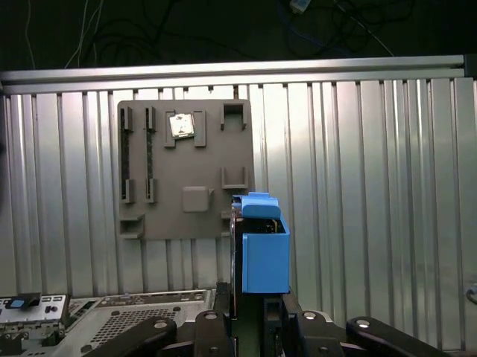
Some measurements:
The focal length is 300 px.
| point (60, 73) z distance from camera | 45.9 cm |
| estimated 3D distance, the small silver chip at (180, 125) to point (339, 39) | 118.1 cm |
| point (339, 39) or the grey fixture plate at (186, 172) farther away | point (339, 39) |
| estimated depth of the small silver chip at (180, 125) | 44.7 cm |
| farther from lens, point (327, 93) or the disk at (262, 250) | point (327, 93) |
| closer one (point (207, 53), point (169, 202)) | point (169, 202) |
